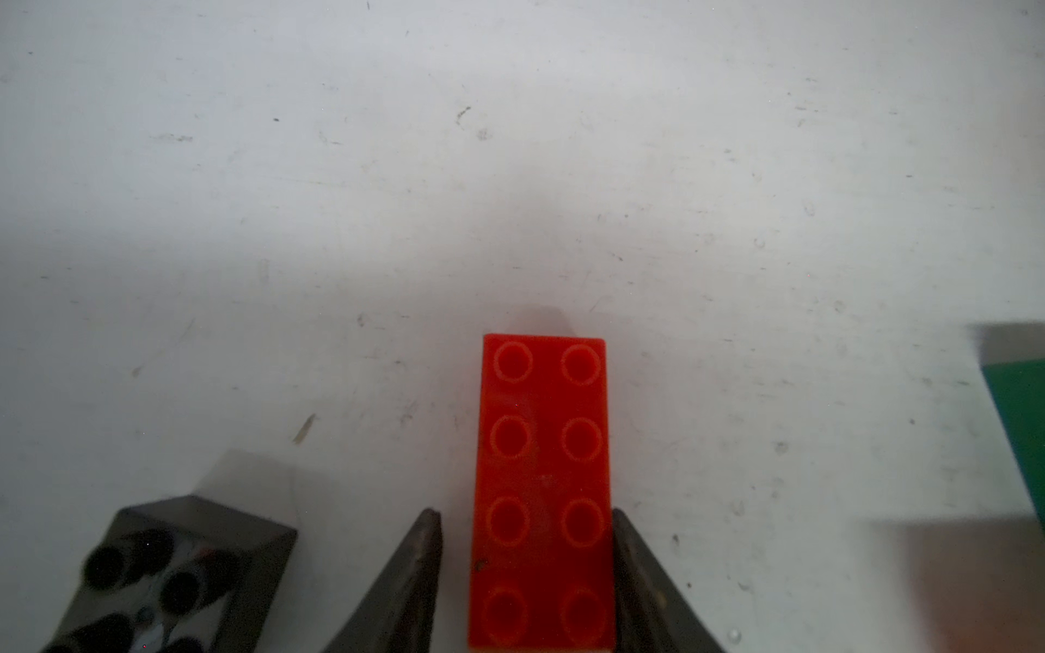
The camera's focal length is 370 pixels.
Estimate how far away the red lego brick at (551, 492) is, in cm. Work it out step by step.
Actual size: about 3.0 cm
Opposite edges: (475, 491), (609, 493)
Apparent size = sqrt((609 - 475)^2 + (493 - 491)^2) = 134 px
Distance = focal length * actual size / apparent size = 370 * 3.0 / 134 = 8.3 cm
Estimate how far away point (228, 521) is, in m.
0.088
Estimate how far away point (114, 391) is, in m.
0.103
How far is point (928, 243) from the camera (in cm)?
13.0
